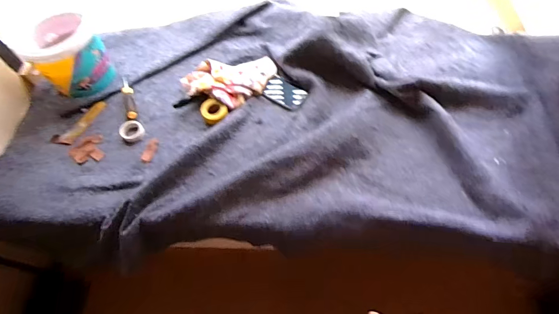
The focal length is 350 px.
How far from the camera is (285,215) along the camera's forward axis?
81.0 cm

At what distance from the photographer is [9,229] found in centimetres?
100.4

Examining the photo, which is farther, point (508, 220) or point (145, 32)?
point (145, 32)

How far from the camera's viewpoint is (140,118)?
3.173 feet

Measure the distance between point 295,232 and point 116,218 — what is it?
426 millimetres

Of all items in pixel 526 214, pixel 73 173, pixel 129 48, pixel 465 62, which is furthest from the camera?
pixel 129 48

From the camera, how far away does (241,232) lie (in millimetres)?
821

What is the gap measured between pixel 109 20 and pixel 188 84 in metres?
0.491

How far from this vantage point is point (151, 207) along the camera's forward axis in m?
0.825

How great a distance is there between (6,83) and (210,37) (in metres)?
0.602

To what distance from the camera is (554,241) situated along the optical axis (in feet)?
2.412

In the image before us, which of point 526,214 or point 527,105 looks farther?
point 527,105

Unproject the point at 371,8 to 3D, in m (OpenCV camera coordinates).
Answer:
(0.337, -0.543, 1.262)

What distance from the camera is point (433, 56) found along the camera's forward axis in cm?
101.2

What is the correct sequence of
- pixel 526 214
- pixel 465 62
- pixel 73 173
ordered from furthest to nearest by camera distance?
pixel 465 62 → pixel 73 173 → pixel 526 214

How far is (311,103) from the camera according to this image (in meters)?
0.947

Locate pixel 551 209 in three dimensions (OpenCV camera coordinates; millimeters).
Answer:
(607, 116, 772)

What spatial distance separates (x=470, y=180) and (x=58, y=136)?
3.544 ft

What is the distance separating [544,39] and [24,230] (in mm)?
1546

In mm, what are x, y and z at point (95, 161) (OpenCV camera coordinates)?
(-486, 12, 915)

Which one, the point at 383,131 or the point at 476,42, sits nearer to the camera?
the point at 383,131

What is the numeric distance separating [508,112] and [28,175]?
49.97 inches

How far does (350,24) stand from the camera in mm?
953
